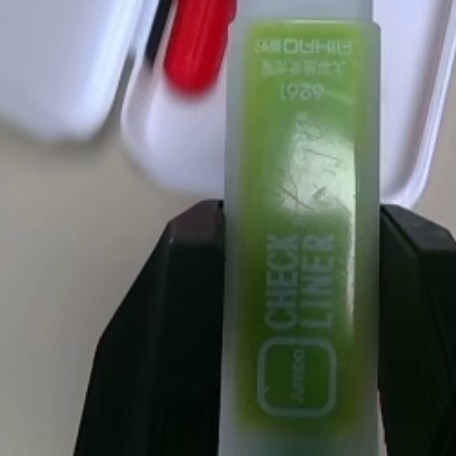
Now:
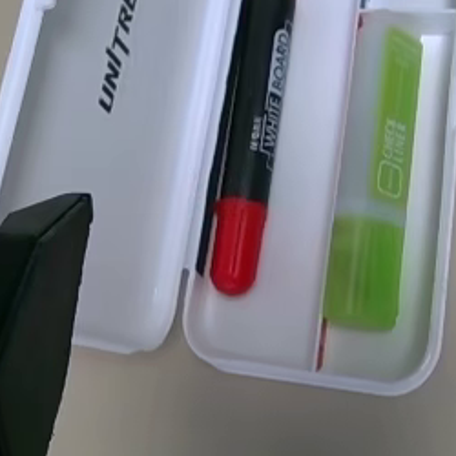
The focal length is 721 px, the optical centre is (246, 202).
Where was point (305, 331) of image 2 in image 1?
hidden
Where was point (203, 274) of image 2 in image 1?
[153, 64]
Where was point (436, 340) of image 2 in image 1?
[426, 166]
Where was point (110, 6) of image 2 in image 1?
out of view
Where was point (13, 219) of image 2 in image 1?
on the gripper
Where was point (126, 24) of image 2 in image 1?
out of view
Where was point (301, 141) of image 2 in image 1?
out of view
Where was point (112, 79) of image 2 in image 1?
out of view
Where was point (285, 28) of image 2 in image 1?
out of view
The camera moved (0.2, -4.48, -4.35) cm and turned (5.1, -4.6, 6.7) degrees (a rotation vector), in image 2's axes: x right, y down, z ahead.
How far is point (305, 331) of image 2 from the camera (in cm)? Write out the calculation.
Same point in image 1: hidden, so can't triangulate
Estimated depth ≈ 25.1 cm
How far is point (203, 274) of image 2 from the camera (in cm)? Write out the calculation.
Same point in image 1: (153, 64)
Lens distortion: small
Corrected for the turn = (153, 64) rotated by (-5.1, 4.6, -6.7) degrees = (201, 138)
Parallax in y = 138 - 274 = -136 px
Pixels from centre = 138 - 202 = -64 px
Depth = (focal length × move down - pixels from centre × move ahead) / parallax = (721 × (-4.48) - (-64) × (-4.35)) / (-136) = (-3230.08 - 278.4) / (-136) = -3508.48 / (-136) = 25.8 cm
